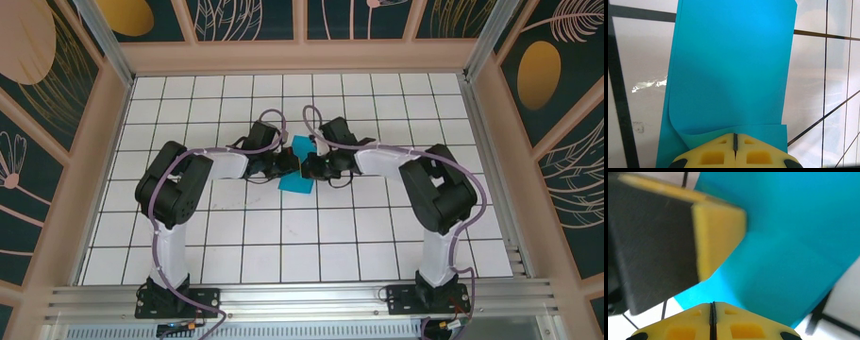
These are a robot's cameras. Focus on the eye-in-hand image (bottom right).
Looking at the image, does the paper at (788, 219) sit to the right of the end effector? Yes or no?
yes
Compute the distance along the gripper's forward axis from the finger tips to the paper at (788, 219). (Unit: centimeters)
2.2 cm ahead.
